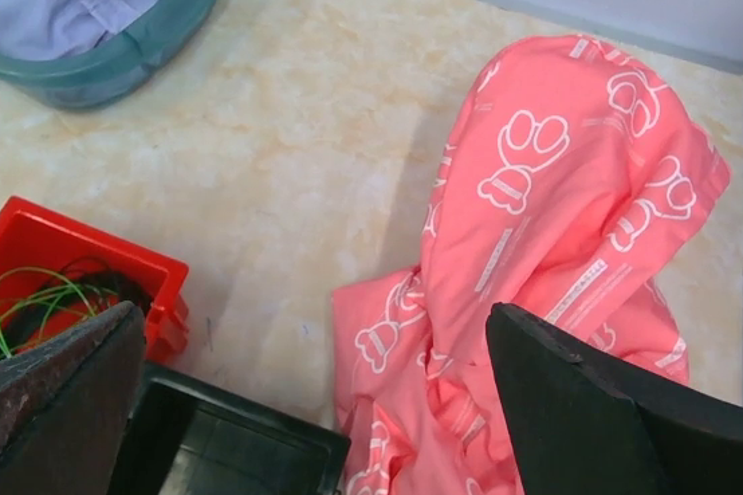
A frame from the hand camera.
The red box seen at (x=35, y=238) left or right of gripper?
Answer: left
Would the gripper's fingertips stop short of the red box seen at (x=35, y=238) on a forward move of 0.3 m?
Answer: No.
